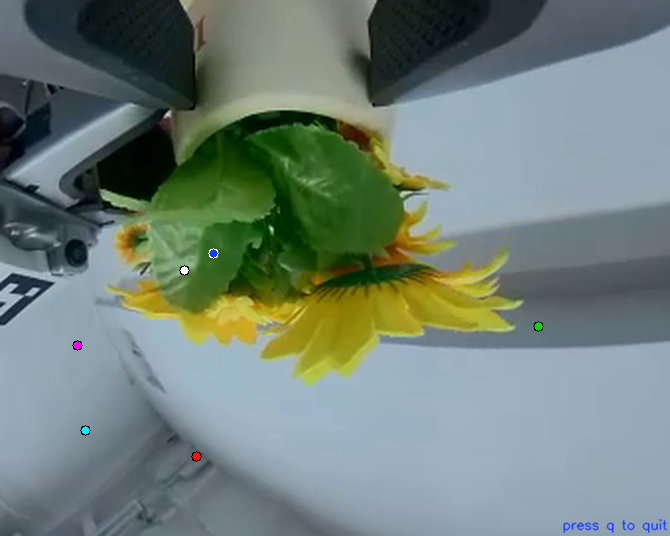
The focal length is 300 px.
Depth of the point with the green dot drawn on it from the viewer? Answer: 0.50 m
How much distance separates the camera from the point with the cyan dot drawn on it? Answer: 2.05 m
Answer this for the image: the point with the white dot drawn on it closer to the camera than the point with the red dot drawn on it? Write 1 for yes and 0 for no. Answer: 1
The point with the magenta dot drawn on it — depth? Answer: 2.05 m
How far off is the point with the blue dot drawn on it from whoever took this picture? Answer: 0.09 m
